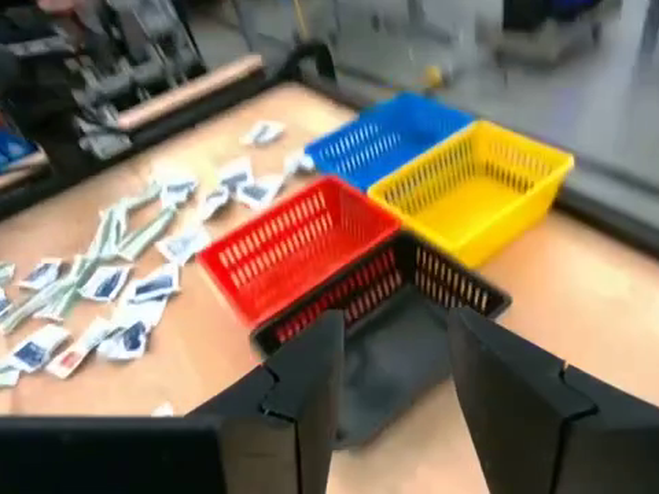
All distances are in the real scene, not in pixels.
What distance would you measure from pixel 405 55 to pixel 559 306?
8.846 ft

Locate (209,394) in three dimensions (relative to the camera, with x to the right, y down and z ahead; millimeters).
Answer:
(-95, 117, 355)

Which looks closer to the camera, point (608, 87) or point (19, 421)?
point (19, 421)

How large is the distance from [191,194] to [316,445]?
550mm

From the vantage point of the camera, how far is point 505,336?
84 mm

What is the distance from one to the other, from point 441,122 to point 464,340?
0.446 meters

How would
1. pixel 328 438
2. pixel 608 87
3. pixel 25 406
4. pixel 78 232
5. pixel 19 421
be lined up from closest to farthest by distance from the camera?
pixel 19 421
pixel 328 438
pixel 25 406
pixel 78 232
pixel 608 87

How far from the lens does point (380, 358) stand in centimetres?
34.0

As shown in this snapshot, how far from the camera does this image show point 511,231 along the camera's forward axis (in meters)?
0.379

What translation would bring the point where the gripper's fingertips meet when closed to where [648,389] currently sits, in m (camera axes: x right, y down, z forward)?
(0.193, 0.074, 0.169)

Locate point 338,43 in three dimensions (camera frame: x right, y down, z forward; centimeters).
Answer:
(6.6, -143.7, 312.4)

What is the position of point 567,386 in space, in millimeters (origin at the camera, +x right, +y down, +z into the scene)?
(35, 21, 64)

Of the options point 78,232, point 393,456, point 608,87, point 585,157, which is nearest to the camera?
point 393,456

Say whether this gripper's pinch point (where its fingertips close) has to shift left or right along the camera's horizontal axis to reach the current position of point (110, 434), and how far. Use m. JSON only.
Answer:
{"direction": "left", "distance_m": 0.033}

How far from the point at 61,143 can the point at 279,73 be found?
1.188 ft

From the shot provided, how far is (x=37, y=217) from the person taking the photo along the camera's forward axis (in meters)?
0.640

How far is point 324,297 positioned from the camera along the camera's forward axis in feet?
1.134

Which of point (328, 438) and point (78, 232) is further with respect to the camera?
point (78, 232)

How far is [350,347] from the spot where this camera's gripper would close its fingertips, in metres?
0.254

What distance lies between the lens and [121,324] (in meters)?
0.431

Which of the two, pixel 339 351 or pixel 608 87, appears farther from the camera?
pixel 608 87

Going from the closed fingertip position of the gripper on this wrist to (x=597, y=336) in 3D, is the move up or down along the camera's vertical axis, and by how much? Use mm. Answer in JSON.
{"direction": "down", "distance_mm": 46}

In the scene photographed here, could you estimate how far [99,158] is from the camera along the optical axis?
0.689 m

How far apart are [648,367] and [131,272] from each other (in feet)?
1.570

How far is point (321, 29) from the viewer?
333.3 centimetres

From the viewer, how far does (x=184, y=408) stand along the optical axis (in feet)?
1.152

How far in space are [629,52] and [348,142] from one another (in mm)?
2413
